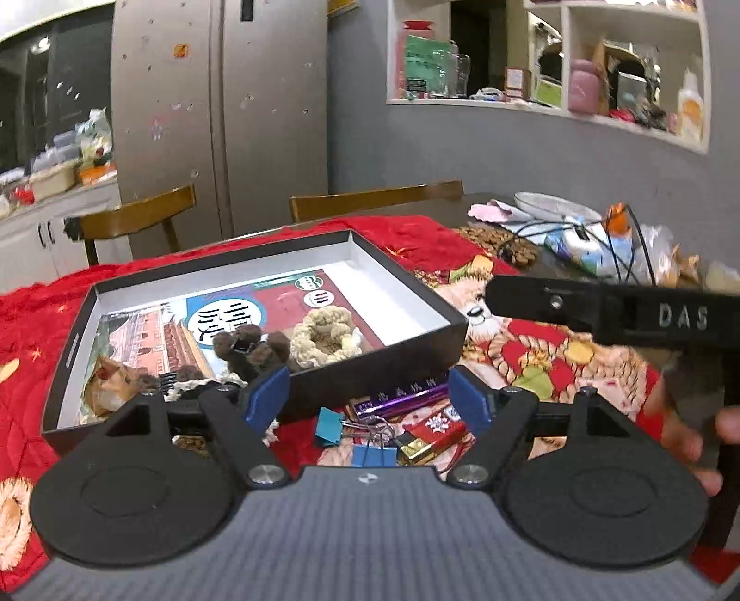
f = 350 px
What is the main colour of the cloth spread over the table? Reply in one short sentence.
The cloth is mainly red.
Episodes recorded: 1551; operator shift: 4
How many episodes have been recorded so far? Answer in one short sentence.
So far, 1551 episodes have been recorded.
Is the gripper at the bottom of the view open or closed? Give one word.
Open
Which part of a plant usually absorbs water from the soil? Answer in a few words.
The roots
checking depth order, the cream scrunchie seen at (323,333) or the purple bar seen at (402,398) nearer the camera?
the purple bar
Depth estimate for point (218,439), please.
2.8 inches
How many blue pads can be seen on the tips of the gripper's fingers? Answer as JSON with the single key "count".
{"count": 2}
